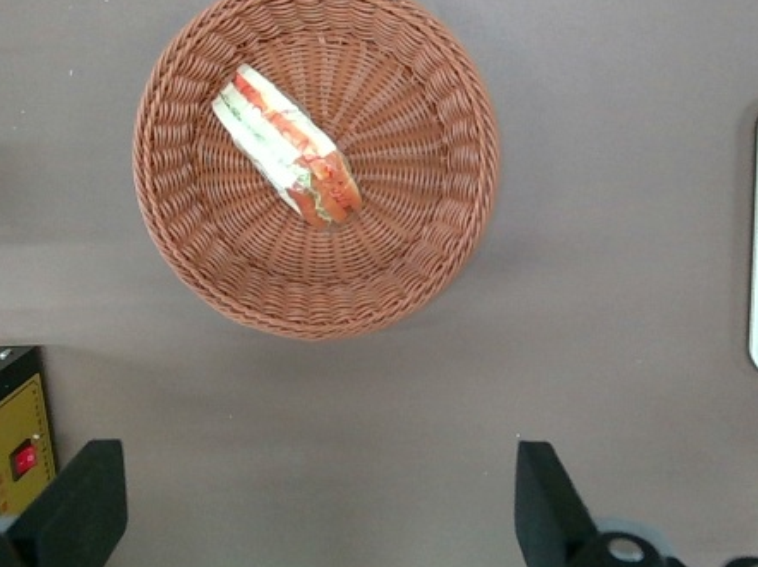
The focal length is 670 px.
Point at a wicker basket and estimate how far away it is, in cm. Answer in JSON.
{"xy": [379, 74], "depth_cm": 56.1}
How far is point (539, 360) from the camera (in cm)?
62.2
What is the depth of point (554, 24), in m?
0.564
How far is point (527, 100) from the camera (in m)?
0.576
